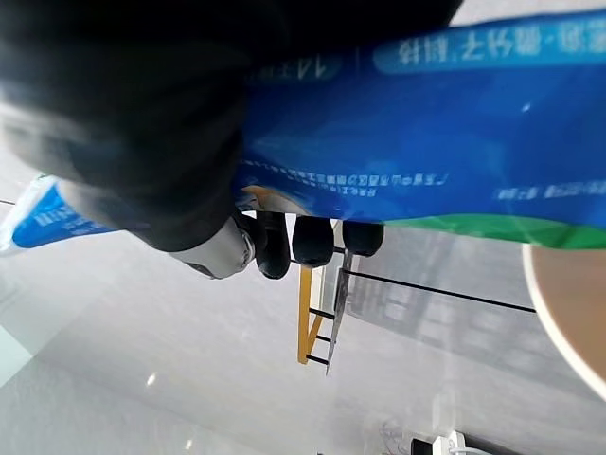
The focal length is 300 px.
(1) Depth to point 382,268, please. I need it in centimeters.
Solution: 47.5 centimetres
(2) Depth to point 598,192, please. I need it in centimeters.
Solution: 7.2 centimetres
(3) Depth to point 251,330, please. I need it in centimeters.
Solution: 70.0 centimetres
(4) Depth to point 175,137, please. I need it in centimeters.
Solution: 6.2 centimetres
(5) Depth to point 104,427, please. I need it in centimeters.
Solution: 107.6 centimetres
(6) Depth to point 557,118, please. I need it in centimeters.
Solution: 6.7 centimetres
